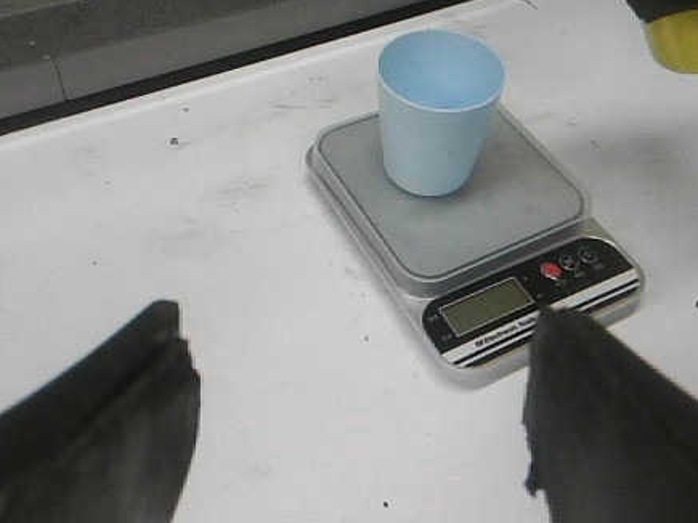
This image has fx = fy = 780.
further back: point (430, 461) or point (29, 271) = point (29, 271)
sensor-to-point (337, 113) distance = 59.6 cm
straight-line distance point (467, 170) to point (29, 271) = 27.6 cm
